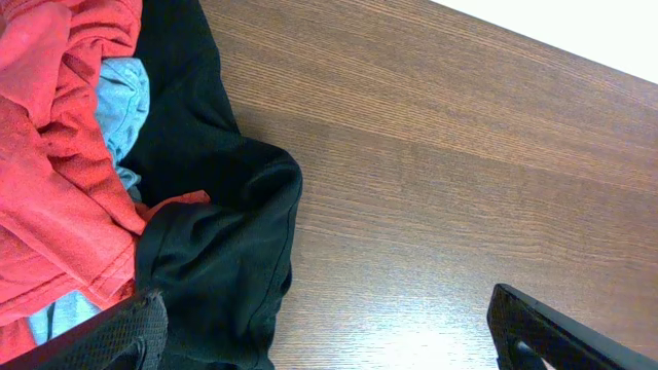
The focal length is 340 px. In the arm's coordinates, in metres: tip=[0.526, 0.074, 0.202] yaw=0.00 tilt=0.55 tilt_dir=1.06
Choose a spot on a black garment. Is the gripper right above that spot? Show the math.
Black garment: pixel (206, 236)
Where the gripper would land: (266, 233)
Offset right in the image ≈ -0.043 m
Offset up in the image ≈ 0.000 m
Image right, in the arm's axes = (cos(yaw), sin(yaw)) = (cos(0.00), sin(0.00)) = (1.000, 0.000)
Image up, in the arm's axes = (-sin(yaw), cos(yaw)) = (0.000, 1.000)
Move = offset right × image right + offset up × image up = -0.043 × (1.000, 0.000) + 0.000 × (0.000, 1.000) = (-0.043, 0.000) m
Target = tip + move = (0.526, 0.074) + (-0.043, 0.000) = (0.483, 0.074) m
Distance to move = √((-0.043)² + 0.000²) = 0.043 m
Lined up (within 0.02 m)? 0.043 ≥ 0.02, so no
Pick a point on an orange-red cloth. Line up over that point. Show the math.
Orange-red cloth: pixel (51, 185)
Where the gripper would land: (266, 233)
Offset right in the image ≈ -0.130 m
Offset up in the image ≈ 0.034 m
Image right, in the arm's axes = (cos(yaw), sin(yaw)) = (cos(0.00), sin(0.00)) = (1.000, 0.000)
Image up, in the arm's axes = (-sin(yaw), cos(yaw)) = (0.000, 1.000)
Move = offset right × image right + offset up × image up = -0.130 × (1.000, 0.000) + 0.034 × (0.000, 1.000) = (-0.130, 0.034) m
Target = tip + move = (0.526, 0.074) + (-0.130, 0.034) = (0.396, 0.108) m
Distance to move = √((-0.130)² + 0.034²) = 0.134 m
Lined up before the move (within 0.02 m)? 0.134 ≥ 0.02, so no
